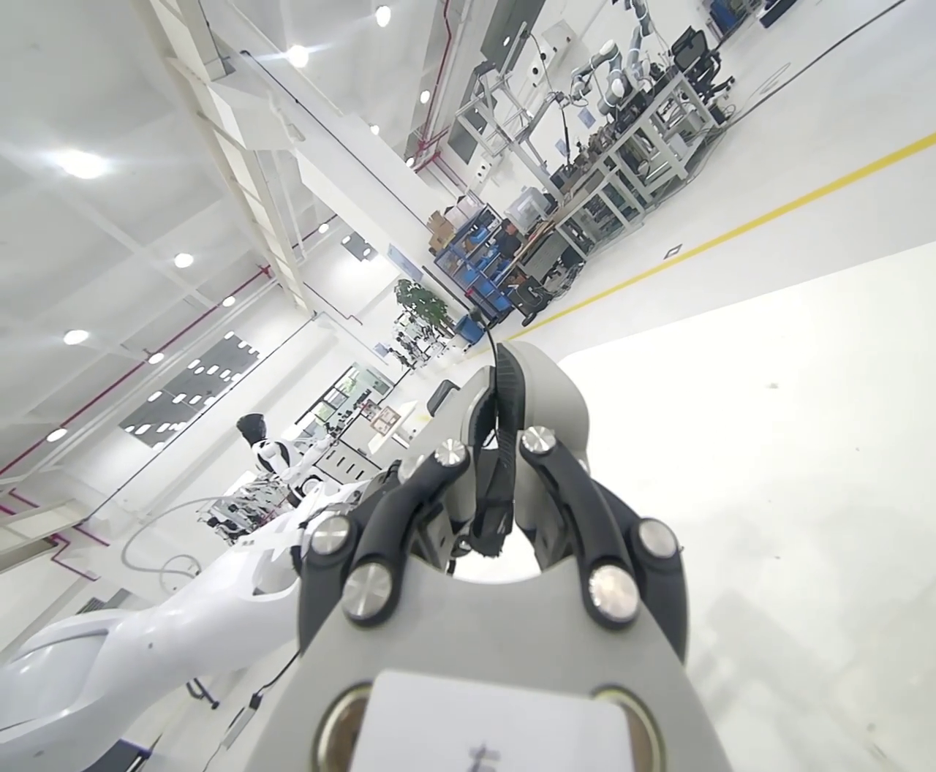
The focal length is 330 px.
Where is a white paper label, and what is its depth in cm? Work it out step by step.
Pixel: (420, 722)
Edges: (364, 721), (626, 721)
Span in pixels = 626 - 364 = 262 px
True span ≈ 3.5 cm
Depth = focal length · true span / span in pixels = 330 · 3.5 / 262 = 4.4 cm
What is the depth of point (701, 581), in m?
0.28
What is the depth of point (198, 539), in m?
4.43
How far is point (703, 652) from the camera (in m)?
0.25
